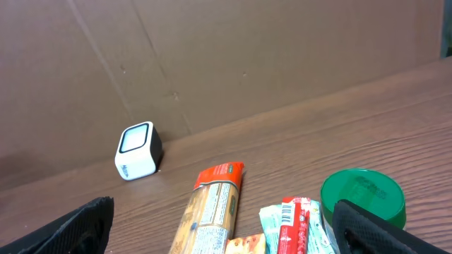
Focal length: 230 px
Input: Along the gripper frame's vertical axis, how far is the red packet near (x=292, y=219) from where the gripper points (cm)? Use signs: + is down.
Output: 13.0
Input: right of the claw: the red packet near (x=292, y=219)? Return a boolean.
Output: True
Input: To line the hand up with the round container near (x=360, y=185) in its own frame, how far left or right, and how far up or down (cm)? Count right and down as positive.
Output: [12.2, 6.2]
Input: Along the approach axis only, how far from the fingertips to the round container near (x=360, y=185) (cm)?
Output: 9.2
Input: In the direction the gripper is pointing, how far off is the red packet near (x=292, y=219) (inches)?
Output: 4.6
